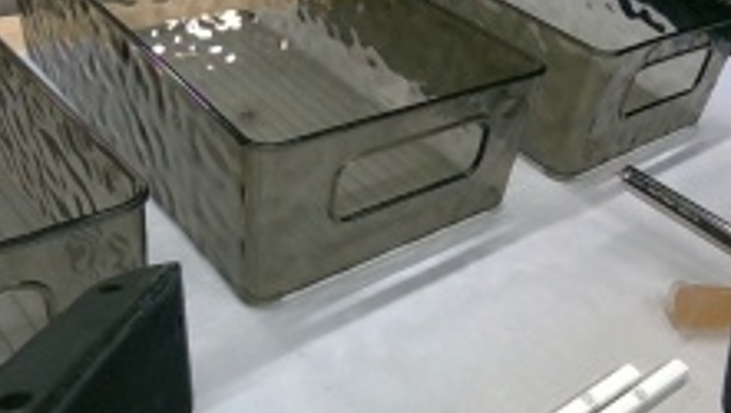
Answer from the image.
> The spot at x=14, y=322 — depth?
26.4 centimeters.
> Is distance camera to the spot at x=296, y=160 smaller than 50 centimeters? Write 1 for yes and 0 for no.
1
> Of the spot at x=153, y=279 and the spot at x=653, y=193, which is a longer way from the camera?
The spot at x=653, y=193.
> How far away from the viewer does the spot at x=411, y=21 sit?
38.5 centimeters.
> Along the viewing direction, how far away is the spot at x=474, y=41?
35.2 centimeters.
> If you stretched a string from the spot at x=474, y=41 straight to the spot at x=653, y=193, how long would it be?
12.0 centimeters.
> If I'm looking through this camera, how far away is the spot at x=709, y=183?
41.0 centimeters.
